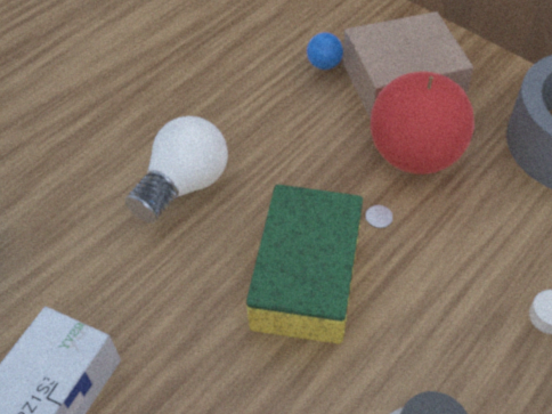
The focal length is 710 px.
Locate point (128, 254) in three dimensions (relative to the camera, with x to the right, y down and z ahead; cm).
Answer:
(-9.9, 3.2, 48.8)

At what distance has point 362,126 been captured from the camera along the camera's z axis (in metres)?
0.555

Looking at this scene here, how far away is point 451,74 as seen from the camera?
21.21 inches

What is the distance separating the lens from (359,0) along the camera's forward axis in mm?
647

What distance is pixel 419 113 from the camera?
47.4cm

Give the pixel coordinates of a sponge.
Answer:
[305, 264]

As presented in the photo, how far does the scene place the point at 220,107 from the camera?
56.9 centimetres

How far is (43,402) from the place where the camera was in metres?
0.392

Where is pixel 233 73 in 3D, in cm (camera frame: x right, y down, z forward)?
(-3.5, -11.1, 59.2)

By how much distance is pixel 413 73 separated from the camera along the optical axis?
1.633ft

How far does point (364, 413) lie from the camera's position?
1.372ft
